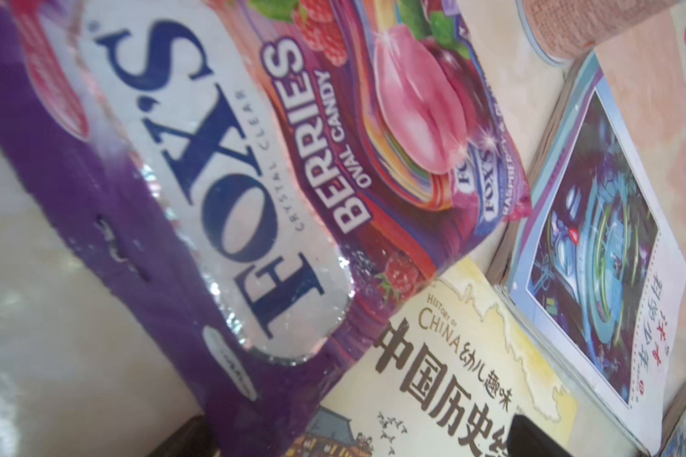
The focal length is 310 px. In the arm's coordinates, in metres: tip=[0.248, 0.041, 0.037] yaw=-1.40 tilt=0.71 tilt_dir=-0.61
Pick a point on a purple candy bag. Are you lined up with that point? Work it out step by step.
Purple candy bag: at (211, 176)
Going straight down, the gripper lands at: (325, 396)
Error right in the picture ≈ -0.042 m
Error up in the picture ≈ 0.068 m
Picture right, in the arm's axes = (cos(yaw), sin(yaw)) = (cos(-1.40), sin(-1.40)) = (0.170, -0.985)
Picture up, in the arm's axes = (-sin(yaw), cos(yaw)) = (0.985, 0.170)
Move = error right * picture right + error up * picture up = -0.042 * (0.170, -0.985) + 0.068 * (0.985, 0.170) = (0.060, 0.053) m
Goal = tip + move = (0.248, 0.041) + (0.060, 0.053) = (0.308, 0.094) m
Length of the move = sqrt(0.060^2 + 0.053^2) = 0.080 m
Lined up (within 0.02 m)? 0.080 >= 0.02, so no
